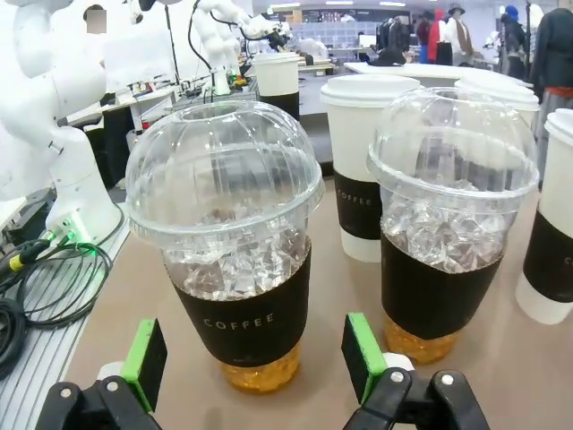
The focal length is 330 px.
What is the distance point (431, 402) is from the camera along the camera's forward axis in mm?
83

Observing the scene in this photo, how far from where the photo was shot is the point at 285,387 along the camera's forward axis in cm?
20.6
